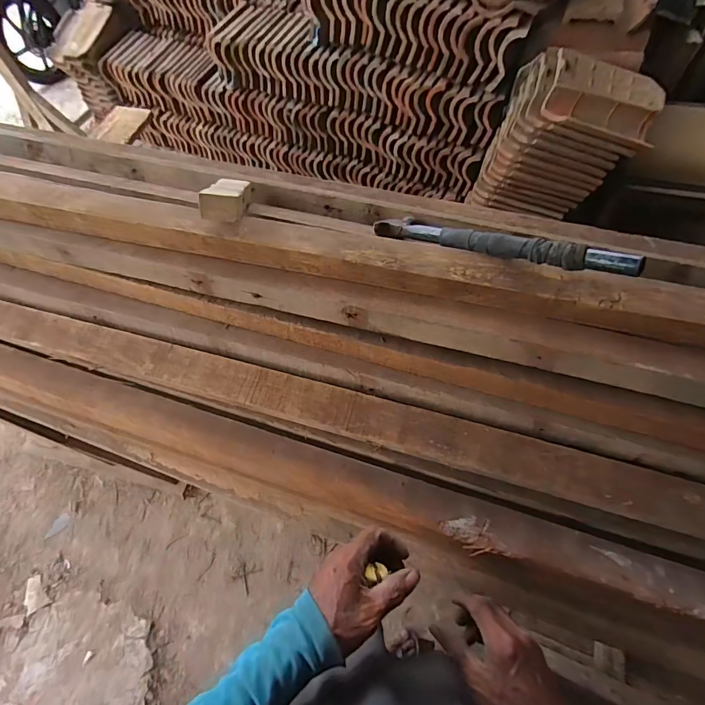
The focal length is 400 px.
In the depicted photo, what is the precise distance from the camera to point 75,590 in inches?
49.75

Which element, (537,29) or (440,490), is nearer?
(440,490)

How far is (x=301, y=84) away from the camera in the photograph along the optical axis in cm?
165.3

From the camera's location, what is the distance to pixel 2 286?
2.139 ft

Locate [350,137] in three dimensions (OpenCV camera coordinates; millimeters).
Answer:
(-9, -940, 1763)

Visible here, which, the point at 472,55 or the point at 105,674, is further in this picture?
the point at 472,55

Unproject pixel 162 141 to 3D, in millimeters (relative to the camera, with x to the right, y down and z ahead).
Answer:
(-1061, -1179, 2251)

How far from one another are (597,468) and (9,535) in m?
1.75

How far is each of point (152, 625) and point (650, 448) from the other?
1390 mm

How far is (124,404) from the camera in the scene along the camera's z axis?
1.945 feet

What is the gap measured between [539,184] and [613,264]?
115.4cm

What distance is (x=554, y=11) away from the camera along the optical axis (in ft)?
3.92

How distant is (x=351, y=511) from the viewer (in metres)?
0.54

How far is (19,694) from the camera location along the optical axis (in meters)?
1.11

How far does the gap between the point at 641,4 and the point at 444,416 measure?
56.61 inches

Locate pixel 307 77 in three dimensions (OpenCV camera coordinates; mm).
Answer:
(-182, -1102, 1618)

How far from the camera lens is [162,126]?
7.142ft

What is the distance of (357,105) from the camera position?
162.8cm

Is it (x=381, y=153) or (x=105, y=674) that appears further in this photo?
(x=381, y=153)

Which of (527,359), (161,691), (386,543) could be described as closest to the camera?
(386,543)

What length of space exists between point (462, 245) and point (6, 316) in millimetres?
700

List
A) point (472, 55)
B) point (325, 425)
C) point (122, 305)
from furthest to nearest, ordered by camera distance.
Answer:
point (472, 55) → point (122, 305) → point (325, 425)

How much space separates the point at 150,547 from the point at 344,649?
122.5cm
